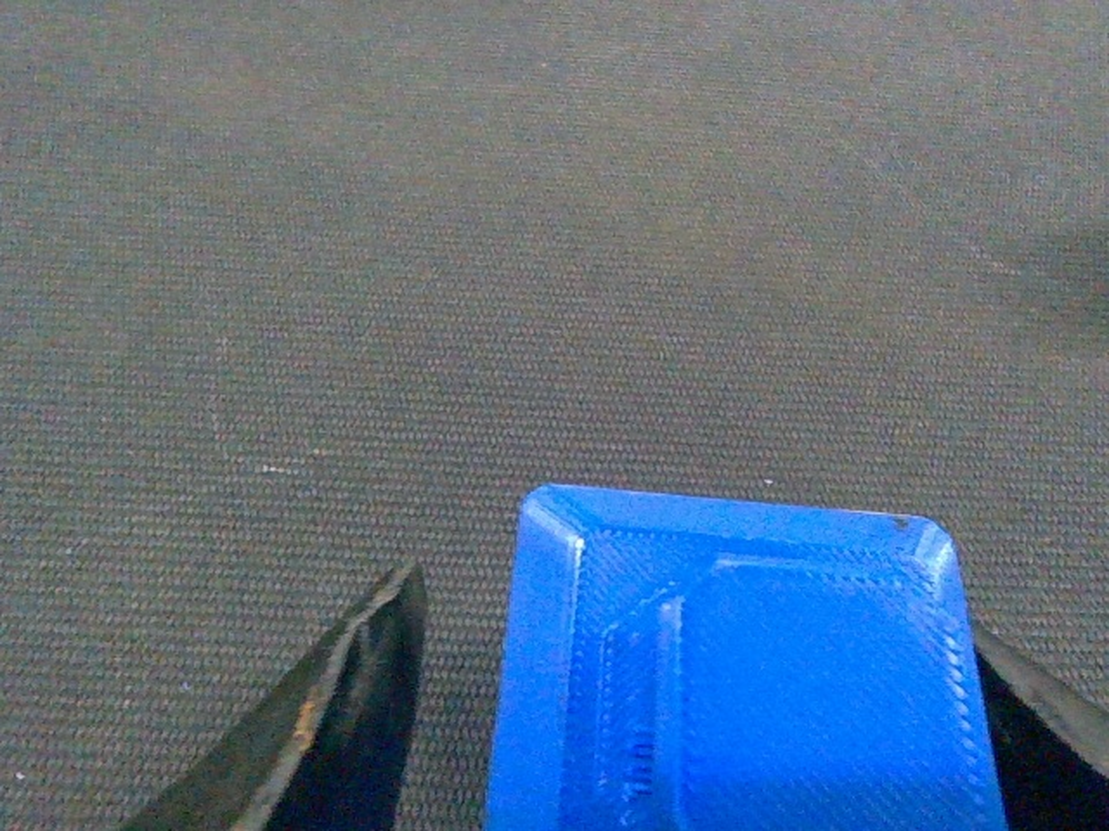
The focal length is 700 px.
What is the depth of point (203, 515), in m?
0.14
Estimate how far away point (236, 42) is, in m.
0.22
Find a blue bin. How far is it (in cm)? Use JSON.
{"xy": [725, 665], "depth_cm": 6.4}
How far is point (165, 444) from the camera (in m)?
0.15
